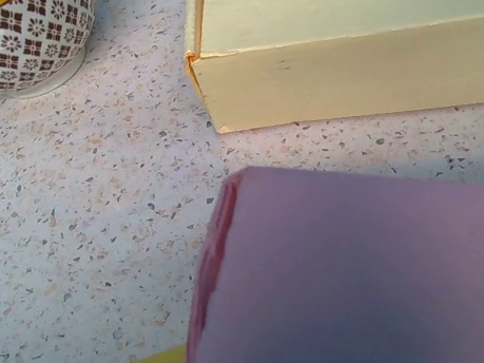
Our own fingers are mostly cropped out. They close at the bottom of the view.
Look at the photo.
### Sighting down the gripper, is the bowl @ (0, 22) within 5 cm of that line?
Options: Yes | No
No

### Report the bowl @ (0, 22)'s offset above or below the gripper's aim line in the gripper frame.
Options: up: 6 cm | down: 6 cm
up: 6 cm

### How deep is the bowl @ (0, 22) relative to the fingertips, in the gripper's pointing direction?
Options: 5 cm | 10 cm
10 cm

